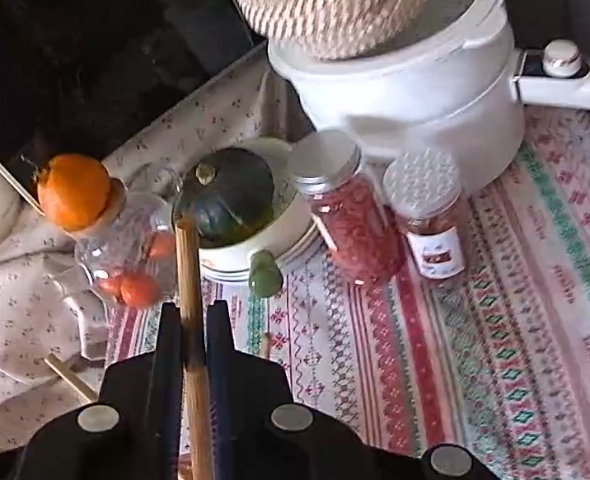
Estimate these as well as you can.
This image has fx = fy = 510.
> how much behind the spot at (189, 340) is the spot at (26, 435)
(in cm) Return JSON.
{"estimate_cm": 66.0}
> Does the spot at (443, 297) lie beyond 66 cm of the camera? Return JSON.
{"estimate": false}
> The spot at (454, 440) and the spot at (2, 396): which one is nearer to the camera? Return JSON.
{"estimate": "spot at (454, 440)"}
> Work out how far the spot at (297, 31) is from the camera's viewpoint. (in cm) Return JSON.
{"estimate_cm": 36.8}
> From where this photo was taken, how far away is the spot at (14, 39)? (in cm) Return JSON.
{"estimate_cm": 47.0}
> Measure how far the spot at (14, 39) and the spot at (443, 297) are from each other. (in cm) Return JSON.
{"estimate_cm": 52.2}
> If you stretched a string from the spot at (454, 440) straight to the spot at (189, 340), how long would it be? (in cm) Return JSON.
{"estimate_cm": 31.6}
